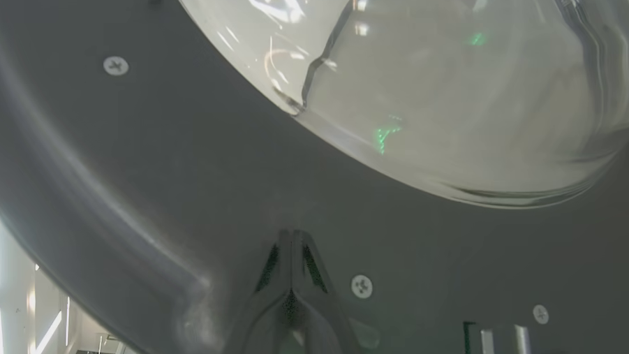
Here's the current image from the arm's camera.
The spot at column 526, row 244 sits 15.3cm from the camera.
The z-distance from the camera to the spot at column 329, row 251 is 12.2cm.
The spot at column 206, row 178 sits 11.5cm from the camera.
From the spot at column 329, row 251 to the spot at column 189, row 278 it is 4.9cm.
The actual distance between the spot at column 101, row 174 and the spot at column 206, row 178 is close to 3.3cm.
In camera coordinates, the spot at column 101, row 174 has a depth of 10.1cm.
